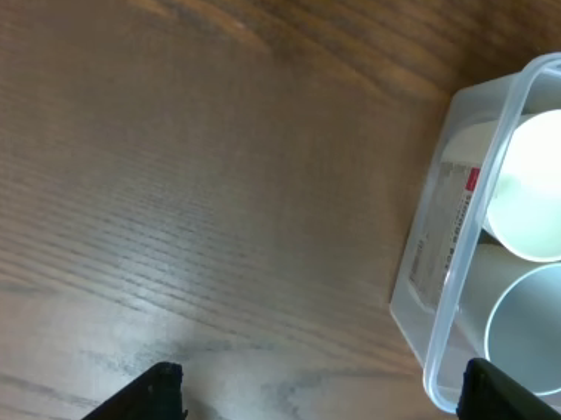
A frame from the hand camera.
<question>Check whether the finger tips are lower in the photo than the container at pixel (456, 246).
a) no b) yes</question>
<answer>b</answer>
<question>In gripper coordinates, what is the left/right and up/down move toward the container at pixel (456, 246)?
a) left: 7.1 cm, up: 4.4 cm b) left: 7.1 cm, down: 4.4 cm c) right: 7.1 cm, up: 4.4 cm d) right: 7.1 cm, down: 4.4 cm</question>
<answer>d</answer>
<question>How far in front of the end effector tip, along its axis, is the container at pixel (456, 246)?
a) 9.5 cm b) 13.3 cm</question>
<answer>b</answer>
